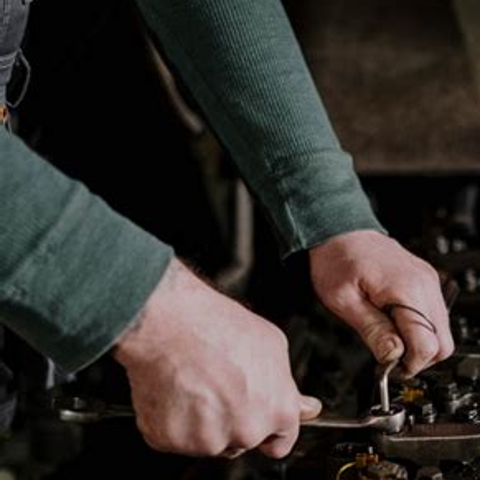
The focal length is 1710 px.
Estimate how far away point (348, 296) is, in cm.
116.3
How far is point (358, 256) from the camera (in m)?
1.170
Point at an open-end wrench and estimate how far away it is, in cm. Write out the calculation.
Position in the image: (370, 419)
Endpoints: (53, 409), (403, 409)
Span in the image = 403 - 53 = 350 px
Real span ≈ 21.7 cm
Depth = focal length × real span / span in the image = 1710 × 21.7 / 350 = 106.0 cm
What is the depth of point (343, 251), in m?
1.182
